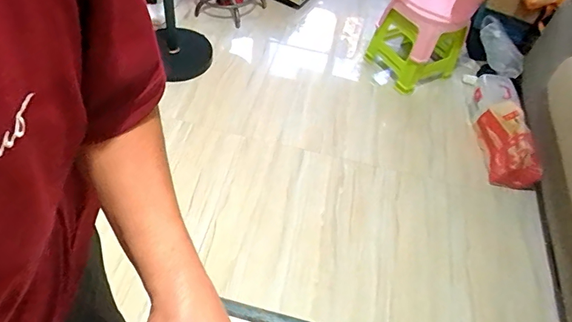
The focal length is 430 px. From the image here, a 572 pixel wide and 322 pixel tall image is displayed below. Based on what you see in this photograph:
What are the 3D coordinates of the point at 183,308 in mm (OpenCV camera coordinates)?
(-65, 93, 269)

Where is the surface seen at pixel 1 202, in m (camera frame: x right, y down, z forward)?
(-0.129, 0.019, 0.190)

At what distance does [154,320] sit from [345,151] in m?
1.461

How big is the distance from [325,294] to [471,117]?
96.4 centimetres

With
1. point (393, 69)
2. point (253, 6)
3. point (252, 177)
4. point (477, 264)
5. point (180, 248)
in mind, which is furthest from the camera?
point (253, 6)

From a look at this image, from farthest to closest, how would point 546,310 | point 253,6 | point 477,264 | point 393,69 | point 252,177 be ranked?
point 253,6 → point 393,69 → point 252,177 → point 477,264 → point 546,310

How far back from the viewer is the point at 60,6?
0.647ft

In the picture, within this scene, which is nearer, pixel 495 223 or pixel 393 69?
pixel 495 223

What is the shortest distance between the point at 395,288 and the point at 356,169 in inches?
17.25

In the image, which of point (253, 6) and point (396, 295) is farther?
point (253, 6)

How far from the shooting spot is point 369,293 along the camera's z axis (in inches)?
48.22

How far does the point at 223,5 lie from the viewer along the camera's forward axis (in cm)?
222.5

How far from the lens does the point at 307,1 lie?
2257 millimetres

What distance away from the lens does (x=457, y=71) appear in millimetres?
1997

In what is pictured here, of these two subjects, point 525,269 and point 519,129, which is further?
point 519,129

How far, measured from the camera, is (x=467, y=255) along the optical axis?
1431 millimetres

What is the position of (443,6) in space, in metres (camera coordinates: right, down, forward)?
(0.588, -0.578, 1.598)

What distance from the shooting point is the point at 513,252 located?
55.25 inches

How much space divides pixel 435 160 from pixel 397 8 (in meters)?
0.652

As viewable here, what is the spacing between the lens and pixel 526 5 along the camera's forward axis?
1777mm

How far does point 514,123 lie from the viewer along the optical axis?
1603mm

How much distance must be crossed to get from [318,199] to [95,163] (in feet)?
4.120

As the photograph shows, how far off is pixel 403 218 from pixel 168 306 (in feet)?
4.536
